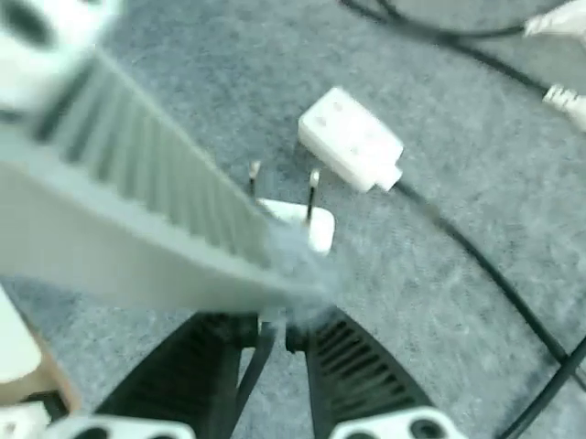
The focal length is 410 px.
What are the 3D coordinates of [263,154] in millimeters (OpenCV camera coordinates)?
(-21, -35, 217)

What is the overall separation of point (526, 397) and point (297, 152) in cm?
15.6

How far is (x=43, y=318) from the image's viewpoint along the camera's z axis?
0.188m

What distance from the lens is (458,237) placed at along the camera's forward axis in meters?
0.204

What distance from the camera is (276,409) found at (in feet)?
0.587

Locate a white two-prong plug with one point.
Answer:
(321,230)

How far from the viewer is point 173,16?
0.803 ft

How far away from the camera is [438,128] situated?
8.83 inches

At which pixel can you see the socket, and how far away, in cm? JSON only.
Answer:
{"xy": [349, 138], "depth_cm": 19.9}

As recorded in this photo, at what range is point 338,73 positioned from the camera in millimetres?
234

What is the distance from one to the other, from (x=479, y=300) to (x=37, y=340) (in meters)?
0.202

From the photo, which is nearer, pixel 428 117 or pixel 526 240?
pixel 526 240

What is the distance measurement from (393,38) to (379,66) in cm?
2.2

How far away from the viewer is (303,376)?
183mm

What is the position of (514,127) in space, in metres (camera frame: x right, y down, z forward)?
(0.115, -0.051, 0.226)

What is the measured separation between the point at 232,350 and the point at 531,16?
0.268 meters

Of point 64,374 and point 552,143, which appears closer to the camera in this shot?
point 64,374

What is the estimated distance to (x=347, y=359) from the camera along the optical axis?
95 mm
